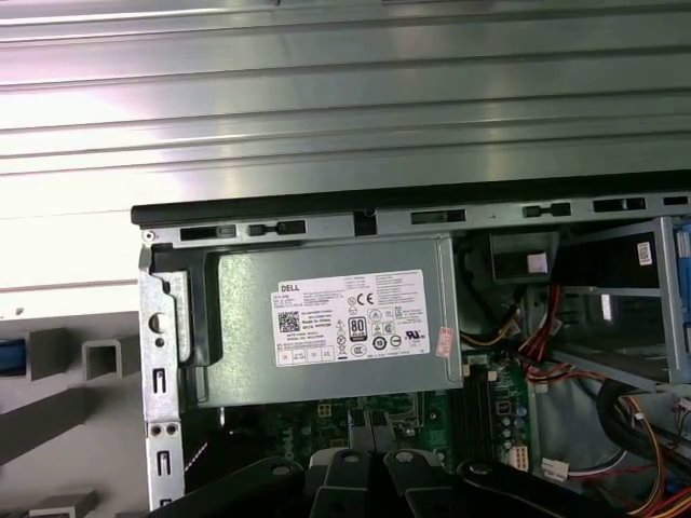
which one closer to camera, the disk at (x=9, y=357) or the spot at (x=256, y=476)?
the spot at (x=256, y=476)

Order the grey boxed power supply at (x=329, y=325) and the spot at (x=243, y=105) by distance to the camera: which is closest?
the grey boxed power supply at (x=329, y=325)

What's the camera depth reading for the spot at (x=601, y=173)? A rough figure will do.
386 mm

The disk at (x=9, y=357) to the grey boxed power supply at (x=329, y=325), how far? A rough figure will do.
260 mm

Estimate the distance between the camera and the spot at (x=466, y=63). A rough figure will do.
387 mm

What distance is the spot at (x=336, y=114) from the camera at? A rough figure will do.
382 mm

